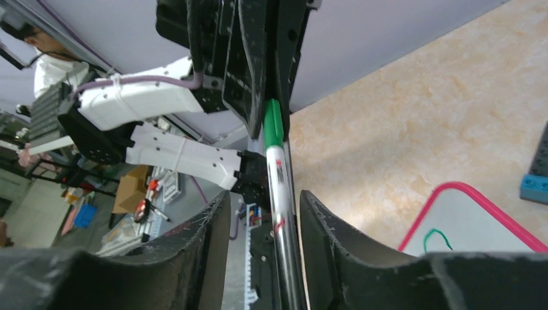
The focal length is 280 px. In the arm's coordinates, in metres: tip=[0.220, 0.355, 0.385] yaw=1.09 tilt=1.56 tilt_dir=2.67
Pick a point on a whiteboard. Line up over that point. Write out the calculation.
Whiteboard: pixel (461, 224)
Where the gripper would land: below the image
Gap right in the image ≈ 0.089 m
Gap up in the image ≈ 0.023 m
Image right, in the arm's axes = (cos(yaw), sin(yaw)) = (cos(1.09), sin(1.09)) = (0.462, 0.887)
Image up, in the arm's axes = (-sin(yaw), cos(yaw)) = (-0.887, 0.462)
Move = gap right × image right + gap up × image up = 0.089 × (0.462, 0.887) + 0.023 × (-0.887, 0.462) = (0.021, 0.090) m
Target = tip + move = (0.220, 0.355) + (0.021, 0.090) = (0.241, 0.445) m
Length of the move = √(0.021² + 0.090²) = 0.092 m
Already lined up (within 0.02 m)? 0.092 ≥ 0.02, so no
